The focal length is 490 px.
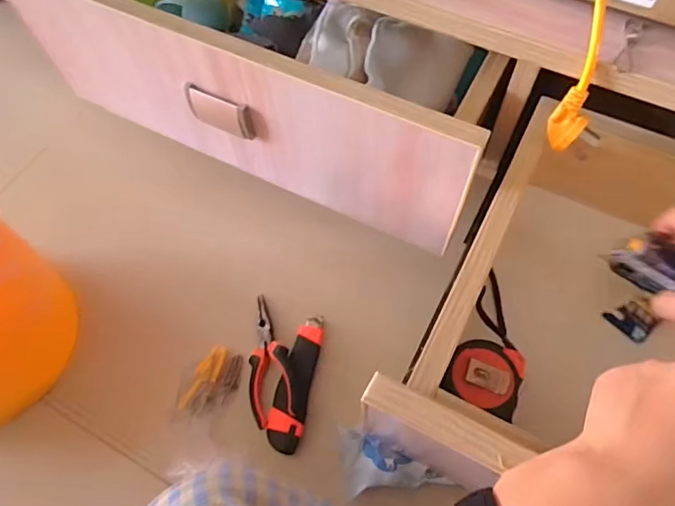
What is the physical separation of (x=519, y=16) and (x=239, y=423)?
47.8 cm

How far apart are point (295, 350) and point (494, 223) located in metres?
0.29

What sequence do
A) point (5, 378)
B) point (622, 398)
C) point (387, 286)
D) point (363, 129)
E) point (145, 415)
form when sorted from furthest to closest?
point (387, 286), point (145, 415), point (5, 378), point (363, 129), point (622, 398)

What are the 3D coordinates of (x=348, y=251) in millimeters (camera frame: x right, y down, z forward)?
(20, -3, 888)

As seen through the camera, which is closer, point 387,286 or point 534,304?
point 534,304

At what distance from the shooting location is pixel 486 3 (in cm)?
40.7

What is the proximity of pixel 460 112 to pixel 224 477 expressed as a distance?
0.35 m

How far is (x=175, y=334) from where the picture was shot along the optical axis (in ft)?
2.65

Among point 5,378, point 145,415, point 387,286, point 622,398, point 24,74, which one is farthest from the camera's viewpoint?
point 24,74

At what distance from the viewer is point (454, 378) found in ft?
1.24

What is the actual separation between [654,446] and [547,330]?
25.8 cm

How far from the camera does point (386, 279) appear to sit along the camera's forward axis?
34.71 inches

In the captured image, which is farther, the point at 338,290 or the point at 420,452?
the point at 338,290

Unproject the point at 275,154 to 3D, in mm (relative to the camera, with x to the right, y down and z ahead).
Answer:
(-64, -102, 512)

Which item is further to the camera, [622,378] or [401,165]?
[401,165]

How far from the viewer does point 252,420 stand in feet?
1.78

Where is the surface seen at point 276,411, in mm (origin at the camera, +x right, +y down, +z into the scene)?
(-67, 174, 545)

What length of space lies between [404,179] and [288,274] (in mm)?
470

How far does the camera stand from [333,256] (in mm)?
893

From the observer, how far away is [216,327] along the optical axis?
84.5 cm

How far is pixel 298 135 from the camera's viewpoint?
1.524ft

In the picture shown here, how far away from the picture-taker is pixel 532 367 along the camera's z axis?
493 mm

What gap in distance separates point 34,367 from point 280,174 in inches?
12.36
